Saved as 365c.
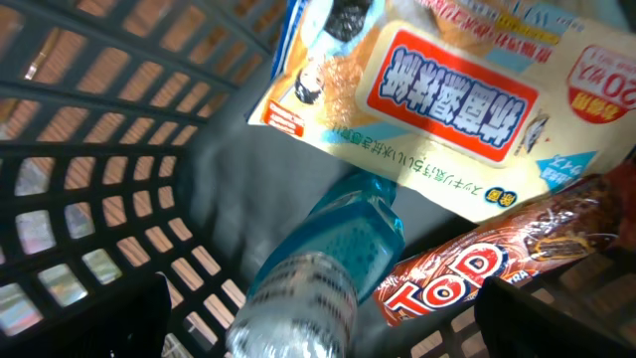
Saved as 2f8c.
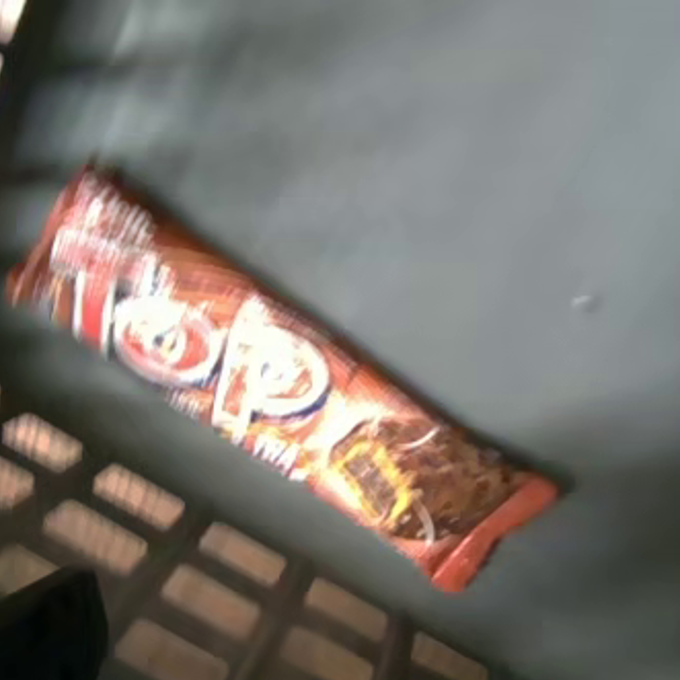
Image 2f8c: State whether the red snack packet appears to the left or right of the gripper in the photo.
left
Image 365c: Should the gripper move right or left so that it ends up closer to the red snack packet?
right
